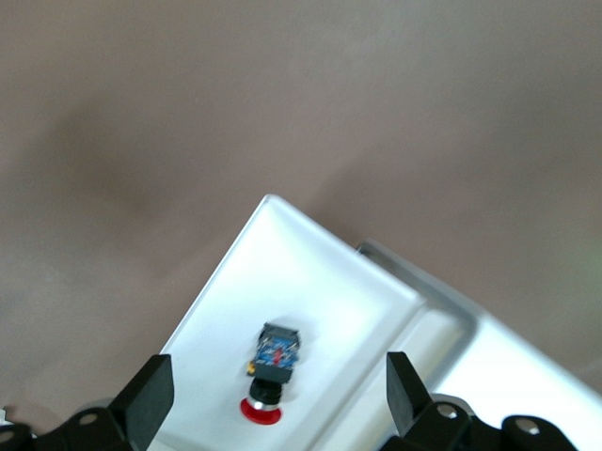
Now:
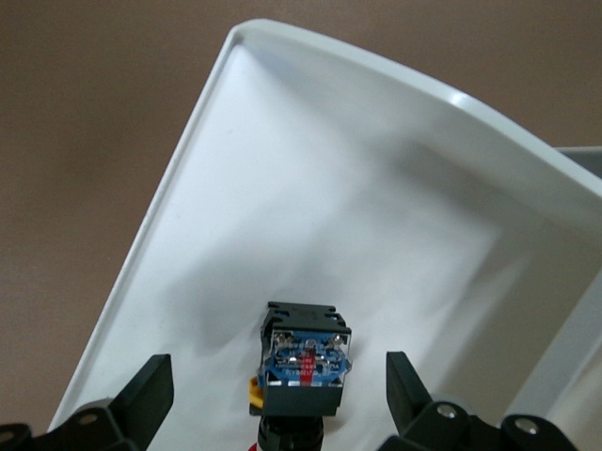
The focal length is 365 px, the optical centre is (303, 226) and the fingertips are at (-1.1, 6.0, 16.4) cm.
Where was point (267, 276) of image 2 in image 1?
[266, 311]
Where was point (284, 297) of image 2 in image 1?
[273, 322]
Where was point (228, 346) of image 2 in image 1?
[241, 342]
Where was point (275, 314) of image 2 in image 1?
[266, 328]
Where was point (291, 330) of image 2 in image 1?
[272, 336]
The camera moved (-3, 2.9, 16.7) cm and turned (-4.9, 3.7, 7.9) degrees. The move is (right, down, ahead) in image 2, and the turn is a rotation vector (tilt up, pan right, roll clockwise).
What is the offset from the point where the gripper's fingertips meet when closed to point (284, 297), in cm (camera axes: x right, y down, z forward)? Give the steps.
Match in image 1: (273, 322)
Lens distortion: small
With the camera's turn undone = (273, 322) rotated by (4.9, -3.7, -7.9) degrees = (261, 295)
Disparity in x = 261 - 284 = -23 px
Pixels from centre = 261 - 303 = -42 px
Depth = (focal length × move right - pixels from centre × move ahead) / disparity = (365 × (-3) - (-42) × 16.7) / (-23) = (-1095 - (-701.4)) / (-23) = -393.6 / (-23) = 17.1 cm
Right of the camera = (x - centre x) × depth / focal length = (284 - 303) × 17.1 / 365 = -0.9 cm
Down from the camera = (y - centre y) × depth / focal length = (297 - 226) × 17.1 / 365 = 3.3 cm
From the fingertips = (right, down, depth) - fingertips = (-0.9, 3.3, 17.1) - (-1.1, 6.0, 16.4) = (0.2, -2.7, 0.7) cm
Between the fingers? no
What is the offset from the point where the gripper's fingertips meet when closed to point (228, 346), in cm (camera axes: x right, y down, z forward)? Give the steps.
Match in image 1: (241, 342)
Lens distortion: small
With the camera's turn undone = (241, 342) rotated by (4.9, -3.7, -7.9) degrees = (233, 319)
Disparity in y = 319 - 346 = -27 px
Pixels from centre = 319 - 226 = 93 px
Depth = (focal length × move down - pixels from centre × move ahead) / disparity = (365 × 2.9 - 93 × 16.7) / (-27) = (1058.5 - 1553.1) / (-27) = -494.6 / (-27) = 18.3 cm
Right of the camera = (x - centre x) × depth / focal length = (228 - 303) × 18.3 / 365 = -3.8 cm
Down from the camera = (y - centre y) × depth / focal length = (346 - 226) × 18.3 / 365 = 6.0 cm
From the fingertips = (right, down, depth) - fingertips = (-3.8, 6.0, 18.3) - (-1.1, 6.0, 16.4) = (-2.7, 0.0, 1.9) cm
Between the fingers? no
